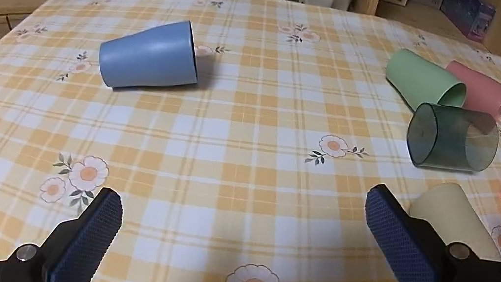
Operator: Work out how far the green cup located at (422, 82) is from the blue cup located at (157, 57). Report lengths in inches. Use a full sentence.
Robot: The actual distance between the green cup located at (422, 82) and the blue cup located at (157, 57) is close to 12.1 inches.
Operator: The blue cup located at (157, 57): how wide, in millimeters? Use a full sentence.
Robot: The breadth of the blue cup located at (157, 57) is about 62 millimeters.
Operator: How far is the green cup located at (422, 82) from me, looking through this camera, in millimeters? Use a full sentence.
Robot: The z-distance from the camera to the green cup located at (422, 82) is 320 millimeters.
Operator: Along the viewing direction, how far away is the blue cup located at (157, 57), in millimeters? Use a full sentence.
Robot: The depth of the blue cup located at (157, 57) is 304 millimeters.
